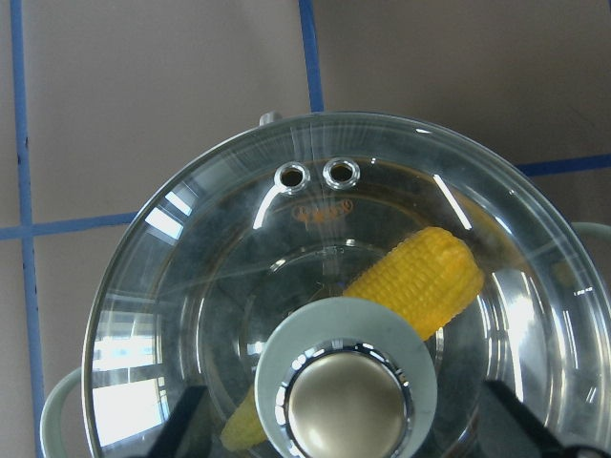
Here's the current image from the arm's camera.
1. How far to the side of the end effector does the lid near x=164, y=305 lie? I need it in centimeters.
9.0cm left.
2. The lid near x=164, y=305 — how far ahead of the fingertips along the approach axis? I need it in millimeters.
~81mm.
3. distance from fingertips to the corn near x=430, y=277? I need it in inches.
~4.0in.
